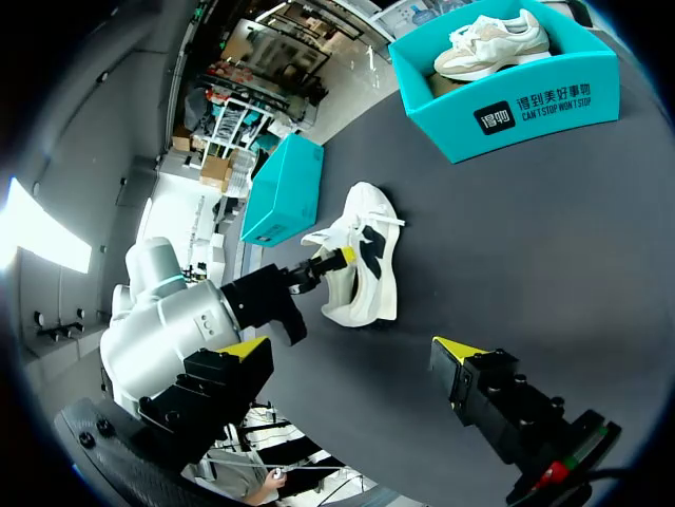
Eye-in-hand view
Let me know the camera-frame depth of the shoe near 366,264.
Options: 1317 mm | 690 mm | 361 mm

361 mm

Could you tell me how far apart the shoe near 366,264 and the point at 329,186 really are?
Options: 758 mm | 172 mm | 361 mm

361 mm

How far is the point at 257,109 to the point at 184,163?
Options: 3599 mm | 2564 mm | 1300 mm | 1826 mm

2564 mm

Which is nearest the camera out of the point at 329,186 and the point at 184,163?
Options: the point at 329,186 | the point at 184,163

the point at 329,186

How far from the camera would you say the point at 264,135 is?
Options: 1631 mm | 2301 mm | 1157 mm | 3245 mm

3245 mm

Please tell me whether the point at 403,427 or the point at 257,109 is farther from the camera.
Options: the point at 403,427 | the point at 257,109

the point at 257,109

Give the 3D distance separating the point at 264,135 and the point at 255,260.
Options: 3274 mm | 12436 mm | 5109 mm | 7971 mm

3274 mm

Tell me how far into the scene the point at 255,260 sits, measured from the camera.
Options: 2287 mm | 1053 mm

1053 mm

